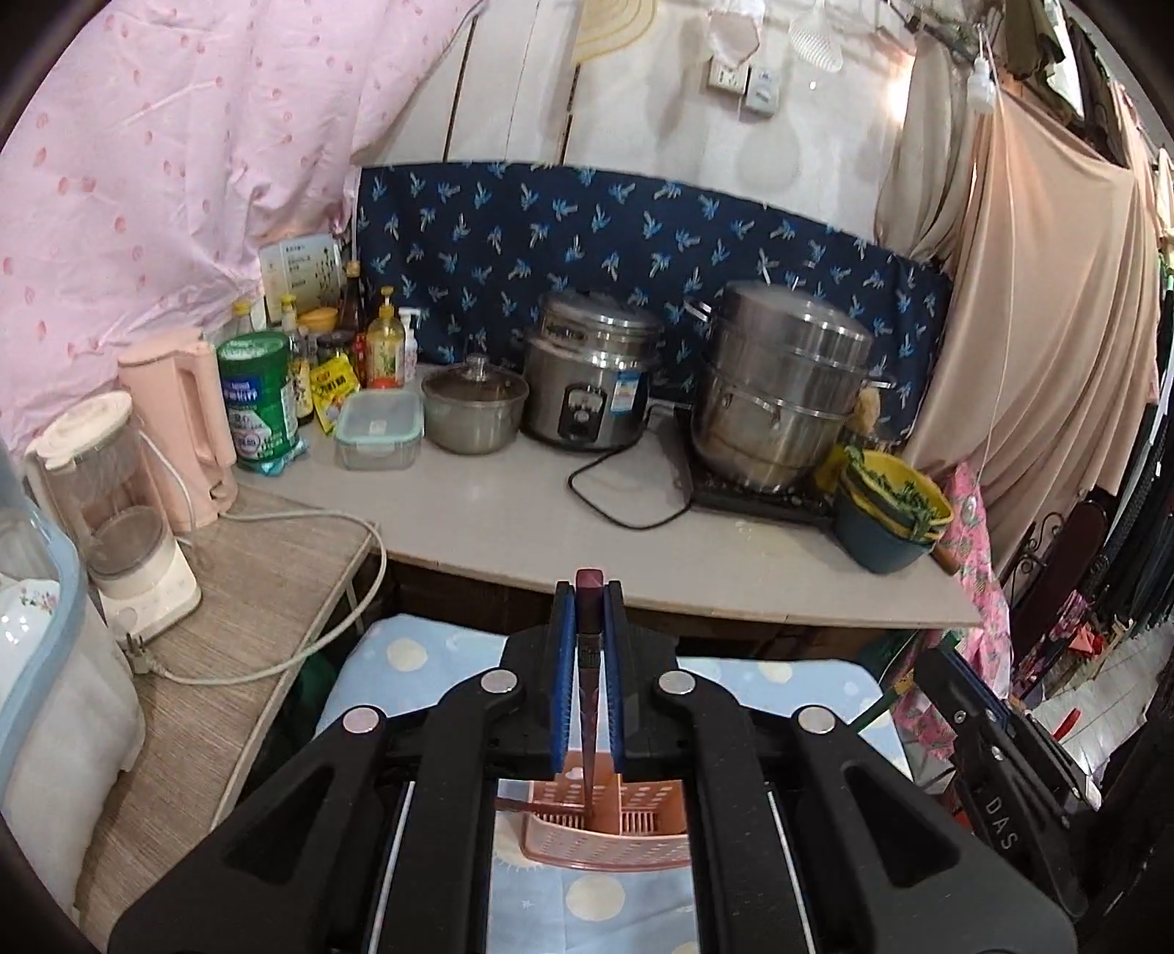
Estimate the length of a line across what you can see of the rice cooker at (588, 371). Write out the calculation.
True size: about 22.5 cm
Edges: (525, 360), (650, 382)
Size in the image = sqrt((650 - 525)^2 + (382 - 360)^2) = 127 px
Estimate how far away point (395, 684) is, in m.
0.420
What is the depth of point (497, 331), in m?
1.021
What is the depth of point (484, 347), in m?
1.054
